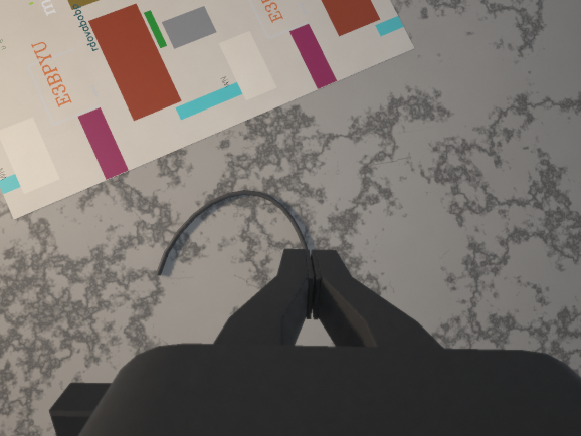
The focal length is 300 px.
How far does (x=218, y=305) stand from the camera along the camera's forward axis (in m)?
0.199

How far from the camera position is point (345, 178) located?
21.2 cm

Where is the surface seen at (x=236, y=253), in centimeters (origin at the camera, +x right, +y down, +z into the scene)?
(-3.6, 2.4, 20.3)

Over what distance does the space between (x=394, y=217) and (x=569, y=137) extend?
14.9cm

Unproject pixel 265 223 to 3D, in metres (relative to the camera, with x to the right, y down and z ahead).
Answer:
(-0.017, 0.004, 0.206)

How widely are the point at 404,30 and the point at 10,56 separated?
0.895 ft

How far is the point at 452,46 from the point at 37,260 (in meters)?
0.322

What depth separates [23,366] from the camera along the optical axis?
187 millimetres

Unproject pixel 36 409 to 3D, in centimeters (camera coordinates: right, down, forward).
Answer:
(-15.5, 11.7, 18.6)

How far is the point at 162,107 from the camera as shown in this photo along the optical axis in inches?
8.07

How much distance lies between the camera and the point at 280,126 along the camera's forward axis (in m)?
0.211

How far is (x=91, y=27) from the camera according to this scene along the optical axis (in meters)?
0.205

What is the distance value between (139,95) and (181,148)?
0.046 meters

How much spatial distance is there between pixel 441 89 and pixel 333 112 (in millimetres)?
83

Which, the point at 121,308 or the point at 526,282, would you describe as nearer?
the point at 121,308

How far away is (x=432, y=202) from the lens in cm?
21.6

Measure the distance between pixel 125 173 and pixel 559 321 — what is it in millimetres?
316

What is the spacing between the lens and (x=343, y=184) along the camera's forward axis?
21.2 cm

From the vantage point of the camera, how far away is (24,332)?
0.189 metres
